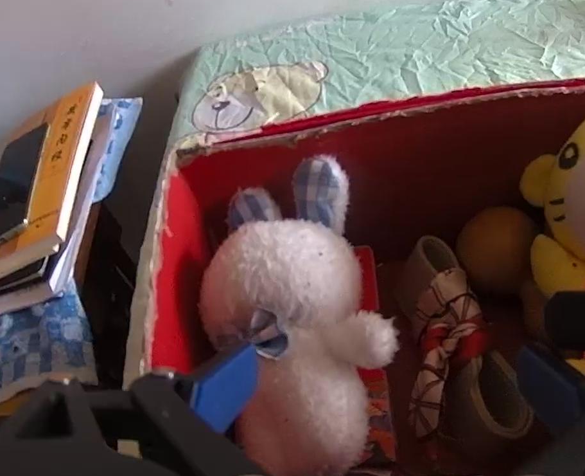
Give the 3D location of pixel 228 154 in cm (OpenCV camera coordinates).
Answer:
(-3.5, -4.3, 25.1)

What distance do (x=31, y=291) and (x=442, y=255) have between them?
363 millimetres

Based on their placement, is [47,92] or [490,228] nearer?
[490,228]

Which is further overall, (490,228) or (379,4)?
(379,4)

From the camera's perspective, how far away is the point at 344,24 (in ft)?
1.914

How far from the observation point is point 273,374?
0.631 ft

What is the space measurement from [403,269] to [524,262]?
0.076 m

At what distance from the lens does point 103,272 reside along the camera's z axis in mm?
622

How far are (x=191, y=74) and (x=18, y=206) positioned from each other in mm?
272

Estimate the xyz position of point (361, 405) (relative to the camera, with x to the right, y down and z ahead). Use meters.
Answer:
(0.026, 0.067, 0.182)

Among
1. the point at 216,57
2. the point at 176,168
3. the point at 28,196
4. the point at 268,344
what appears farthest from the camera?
the point at 216,57

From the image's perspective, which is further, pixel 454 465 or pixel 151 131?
pixel 151 131

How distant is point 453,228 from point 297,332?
0.466 feet

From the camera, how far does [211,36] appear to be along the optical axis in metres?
0.624

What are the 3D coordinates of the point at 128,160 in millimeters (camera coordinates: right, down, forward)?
(-282, -127, 771)

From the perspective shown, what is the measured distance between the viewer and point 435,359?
0.231 meters

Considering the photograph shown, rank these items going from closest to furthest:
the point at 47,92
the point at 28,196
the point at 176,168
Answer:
1. the point at 176,168
2. the point at 28,196
3. the point at 47,92

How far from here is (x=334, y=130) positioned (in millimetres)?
243

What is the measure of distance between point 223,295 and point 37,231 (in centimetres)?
28.9

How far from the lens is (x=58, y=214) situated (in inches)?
16.04

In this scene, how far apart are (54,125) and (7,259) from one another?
191 millimetres

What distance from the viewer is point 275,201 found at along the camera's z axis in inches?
10.71

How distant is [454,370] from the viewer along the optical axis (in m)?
0.228
